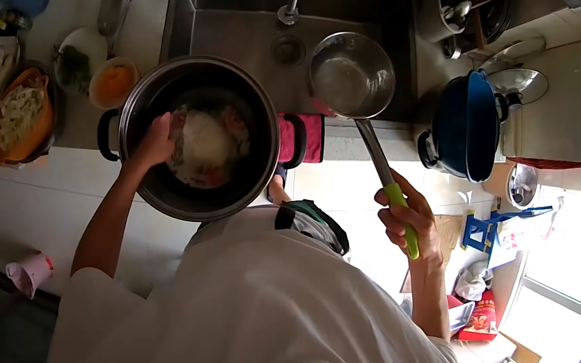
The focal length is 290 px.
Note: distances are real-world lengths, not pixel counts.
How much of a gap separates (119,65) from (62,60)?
8.41 inches

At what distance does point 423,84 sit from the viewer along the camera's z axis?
2.356 feet

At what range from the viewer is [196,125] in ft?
1.885

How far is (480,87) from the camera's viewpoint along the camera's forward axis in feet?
1.771

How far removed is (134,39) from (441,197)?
1827mm

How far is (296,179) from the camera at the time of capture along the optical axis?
59.36 inches

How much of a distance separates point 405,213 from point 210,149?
15.74 inches

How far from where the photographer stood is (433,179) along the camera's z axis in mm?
1667

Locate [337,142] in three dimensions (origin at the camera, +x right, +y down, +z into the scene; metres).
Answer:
(0.115, -0.095, 0.699)

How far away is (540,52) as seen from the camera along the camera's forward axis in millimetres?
530

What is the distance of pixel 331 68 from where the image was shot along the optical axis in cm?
51.2

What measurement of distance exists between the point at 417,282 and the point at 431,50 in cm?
63.5

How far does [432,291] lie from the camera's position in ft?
1.283

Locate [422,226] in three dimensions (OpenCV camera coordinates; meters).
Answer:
(0.178, 0.066, 0.361)

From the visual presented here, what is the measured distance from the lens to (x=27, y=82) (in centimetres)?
48.3

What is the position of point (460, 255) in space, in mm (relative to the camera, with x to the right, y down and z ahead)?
(1163, 555, 1707)

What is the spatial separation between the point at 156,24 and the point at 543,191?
221.7 centimetres

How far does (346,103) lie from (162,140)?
356 mm
